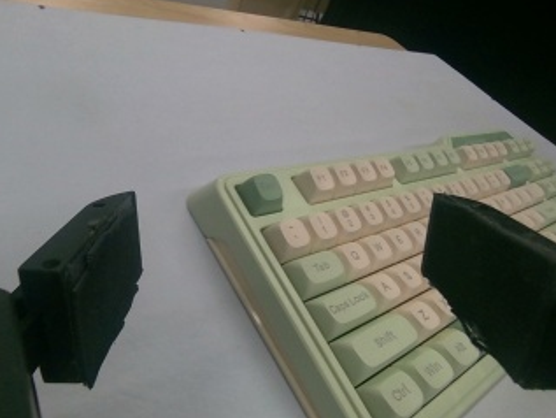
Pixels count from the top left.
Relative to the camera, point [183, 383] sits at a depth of 14.4 centimeters.
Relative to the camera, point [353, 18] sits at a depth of 147.6 centimeters.
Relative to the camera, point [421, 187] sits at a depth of 26.5 centimeters.
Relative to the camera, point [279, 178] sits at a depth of 20.8 centimeters.
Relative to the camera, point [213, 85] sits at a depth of 31.0 centimeters.
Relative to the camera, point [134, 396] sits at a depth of 13.3 centimeters.
